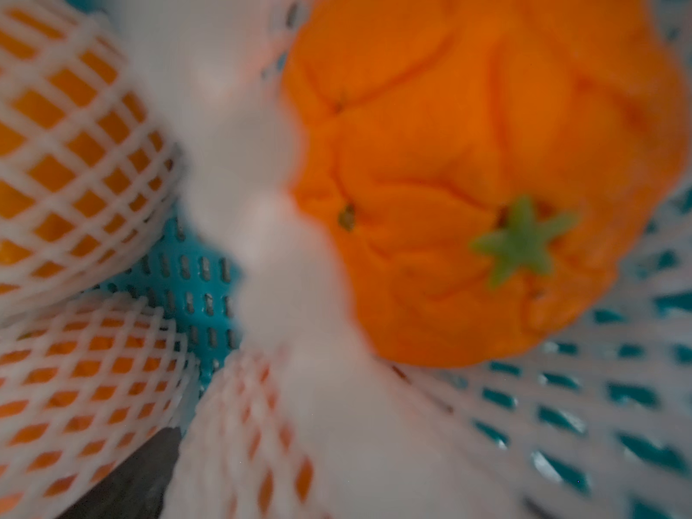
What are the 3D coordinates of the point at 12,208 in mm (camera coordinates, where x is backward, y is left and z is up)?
(-54, 70, 10)

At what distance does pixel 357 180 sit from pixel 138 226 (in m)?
0.07

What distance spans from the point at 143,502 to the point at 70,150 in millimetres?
80

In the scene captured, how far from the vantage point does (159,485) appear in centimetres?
7.1

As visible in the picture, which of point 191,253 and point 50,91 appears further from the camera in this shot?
point 191,253

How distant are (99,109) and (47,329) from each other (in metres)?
0.07

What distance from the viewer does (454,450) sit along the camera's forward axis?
7.3 centimetres

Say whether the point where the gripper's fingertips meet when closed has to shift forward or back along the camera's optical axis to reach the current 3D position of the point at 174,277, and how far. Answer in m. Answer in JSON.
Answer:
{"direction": "forward", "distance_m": 0.022}

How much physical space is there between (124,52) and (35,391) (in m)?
0.09

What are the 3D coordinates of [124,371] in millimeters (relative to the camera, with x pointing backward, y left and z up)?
(-88, 74, -35)

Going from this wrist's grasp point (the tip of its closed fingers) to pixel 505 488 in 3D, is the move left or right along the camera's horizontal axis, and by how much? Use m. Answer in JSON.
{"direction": "right", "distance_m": 0.047}

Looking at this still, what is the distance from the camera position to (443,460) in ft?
0.23

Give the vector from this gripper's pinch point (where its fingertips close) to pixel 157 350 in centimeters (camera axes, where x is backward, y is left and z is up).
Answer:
(-0.8, 6.1, 2.3)

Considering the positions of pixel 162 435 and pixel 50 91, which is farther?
pixel 162 435

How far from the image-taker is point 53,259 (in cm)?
6.3

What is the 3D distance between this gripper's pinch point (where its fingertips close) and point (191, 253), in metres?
0.08

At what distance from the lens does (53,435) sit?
0.224 feet

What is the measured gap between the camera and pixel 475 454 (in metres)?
0.07

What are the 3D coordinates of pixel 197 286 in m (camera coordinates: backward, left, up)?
(-0.115, 0.062, -0.011)

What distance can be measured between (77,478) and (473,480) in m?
0.10

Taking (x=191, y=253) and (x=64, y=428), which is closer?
(x=64, y=428)

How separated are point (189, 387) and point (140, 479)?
52 millimetres

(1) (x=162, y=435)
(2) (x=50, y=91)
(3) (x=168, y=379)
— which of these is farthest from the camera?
(3) (x=168, y=379)

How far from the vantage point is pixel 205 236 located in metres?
0.11

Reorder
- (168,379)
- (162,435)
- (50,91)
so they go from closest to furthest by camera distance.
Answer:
1. (50,91)
2. (162,435)
3. (168,379)

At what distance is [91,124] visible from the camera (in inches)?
2.48

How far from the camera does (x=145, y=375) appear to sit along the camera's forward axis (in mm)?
94
